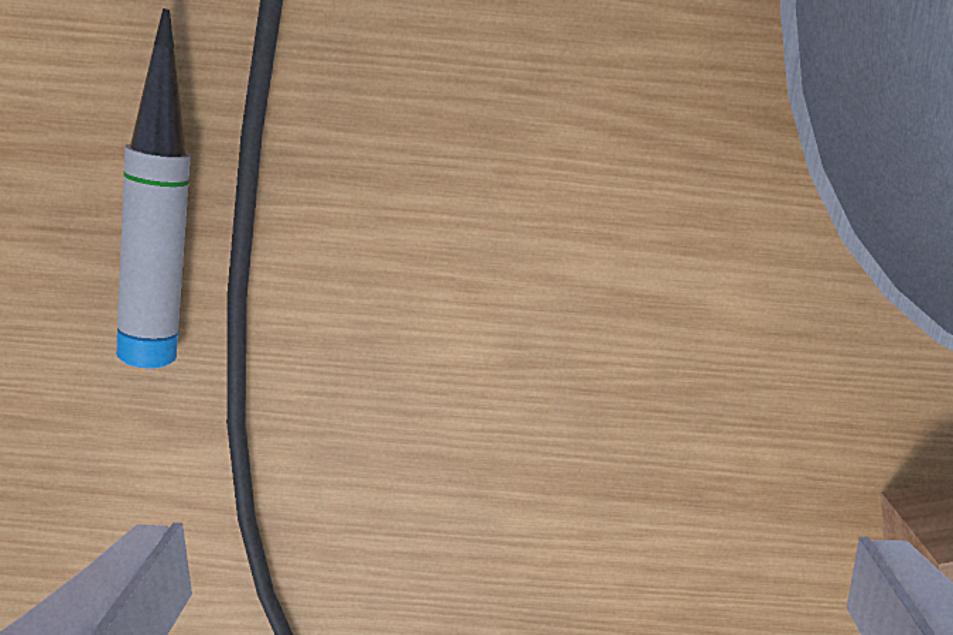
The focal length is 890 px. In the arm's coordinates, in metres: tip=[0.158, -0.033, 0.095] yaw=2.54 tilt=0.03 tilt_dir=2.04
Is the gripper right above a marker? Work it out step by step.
Marker: at (153, 217)
Where the gripper would land: (511, 259)
Gap right in the picture ~ -0.094 m
Gap up in the picture ~ 0.015 m
Picture right, in the arm's axes = (cos(yaw), sin(yaw)) = (cos(2.54), sin(2.54)) = (-0.824, 0.566)
Picture up, in the arm's axes = (-sin(yaw), cos(yaw)) = (-0.566, -0.824)
Move = gap right * picture right + gap up * picture up = -0.094 * (-0.824, 0.566) + 0.015 * (-0.566, -0.824) = (0.069, -0.066) m
New position = tip + move = (0.158, -0.033) + (0.069, -0.066) = (0.227, -0.099) m
Length of the move = sqrt(0.069**2 + (-0.066)**2) = 0.095 m
Lined up (within 0.02 m)? 0.095 >= 0.02, so no
